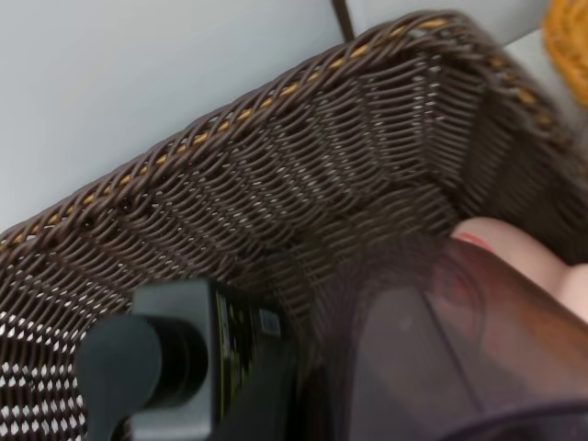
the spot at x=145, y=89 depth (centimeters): 31.3
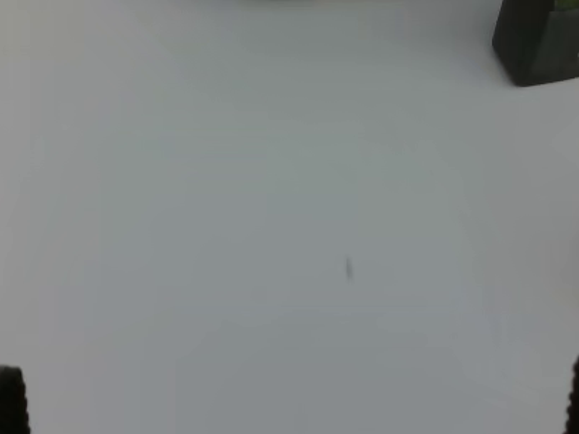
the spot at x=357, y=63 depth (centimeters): 52.3
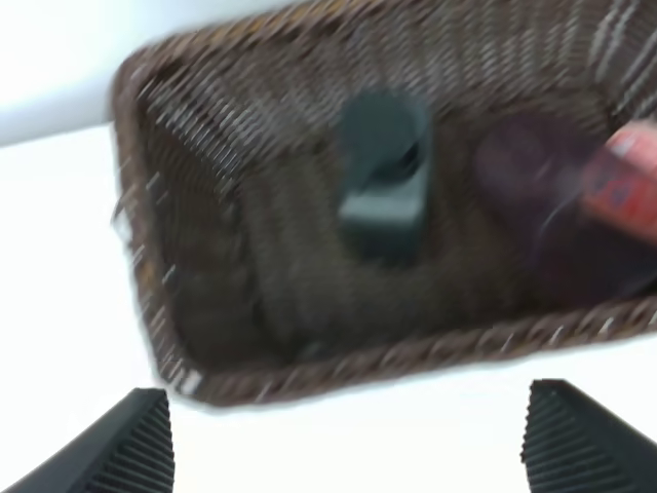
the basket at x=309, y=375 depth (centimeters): 25.9
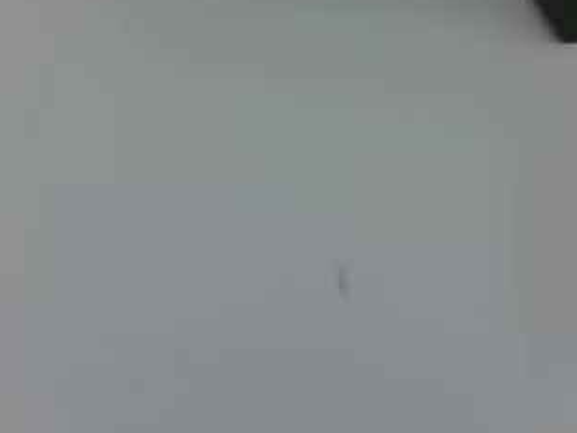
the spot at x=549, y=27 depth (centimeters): 52.2
